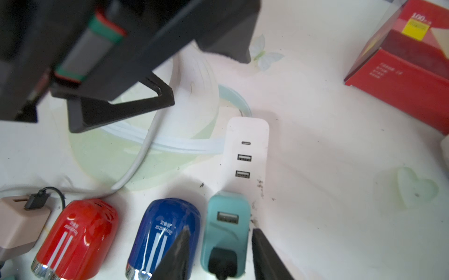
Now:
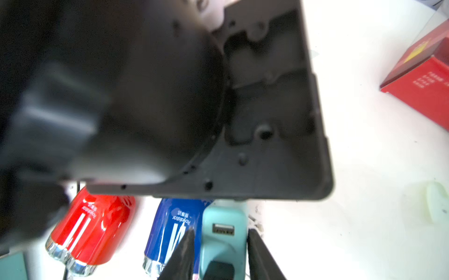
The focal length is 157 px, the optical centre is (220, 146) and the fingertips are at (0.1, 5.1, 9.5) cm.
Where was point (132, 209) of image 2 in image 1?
[114, 223]
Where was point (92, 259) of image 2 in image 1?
[77, 276]
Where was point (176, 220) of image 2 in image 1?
[158, 229]
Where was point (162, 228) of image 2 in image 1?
[146, 238]
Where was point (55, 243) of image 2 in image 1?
[40, 263]
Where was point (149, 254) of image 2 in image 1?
[132, 263]
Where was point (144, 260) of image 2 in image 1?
[127, 270]
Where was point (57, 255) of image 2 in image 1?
[42, 274]
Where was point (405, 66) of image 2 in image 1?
[362, 59]
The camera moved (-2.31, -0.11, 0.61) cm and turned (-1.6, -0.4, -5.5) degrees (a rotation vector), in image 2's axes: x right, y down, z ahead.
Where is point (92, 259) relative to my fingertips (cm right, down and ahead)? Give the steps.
Match in image 1: (77, 276)
Lens distortion: small
Corrected for the turn = (77, 276) rotated by (1.6, 0.4, 5.5) degrees = (71, 254)
Parallax in x = 71 − 92 = -21 px
Pixels from centre = 71 − 220 = -149 px
Depth = (focal length × move right − pixels from centre × move ahead) ÷ parallax = (157 × (-2.31) − (-149) × 0.61) ÷ (-21) = (-362.67 − (-90.89)) ÷ (-21) = -271.78 ÷ (-21) = 12.9 cm
Right of the camera ≈ -10.5 cm
Down from the camera ≈ 8.7 cm
From the fingertips = (right, down, depth) − fingertips = (-10.5, 8.7, 12.9) − (0.1, 5.1, 9.5) = (-10.6, 3.6, 3.4) cm
Between the fingers? no
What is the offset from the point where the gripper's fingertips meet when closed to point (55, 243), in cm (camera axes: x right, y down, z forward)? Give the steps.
Match in image 1: (40, 263)
Lens distortion: small
Corrected for the turn = (40, 263) rotated by (1.6, 0.4, 5.5) degrees = (36, 238)
Parallax in x = 36 − 55 = -19 px
Pixels from centre = 36 − 220 = -184 px
Depth = (focal length × move right − pixels from centre × move ahead) ÷ parallax = (157 × (-2.31) − (-184) × 0.61) ÷ (-19) = (-362.67 − (-112.24)) ÷ (-19) = -250.43 ÷ (-19) = 13.2 cm
Right of the camera ≈ -13.9 cm
Down from the camera ≈ 7.6 cm
From the fingertips = (right, down, depth) − fingertips = (-13.9, 7.6, 13.2) − (0.1, 5.1, 9.5) = (-14.0, 2.5, 3.7) cm
Between the fingers? no
